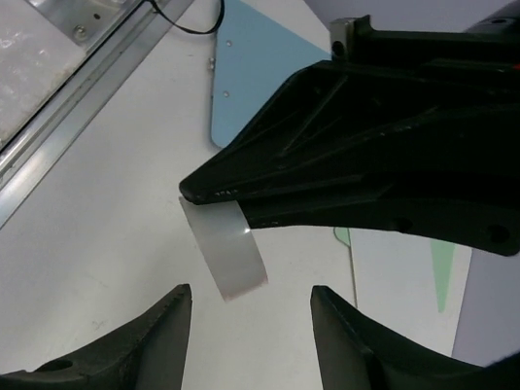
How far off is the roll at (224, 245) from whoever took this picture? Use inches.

About 5.6 inches.

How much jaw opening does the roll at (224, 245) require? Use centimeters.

About 2.0 centimeters.

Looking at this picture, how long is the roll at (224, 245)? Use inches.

About 1.5 inches.

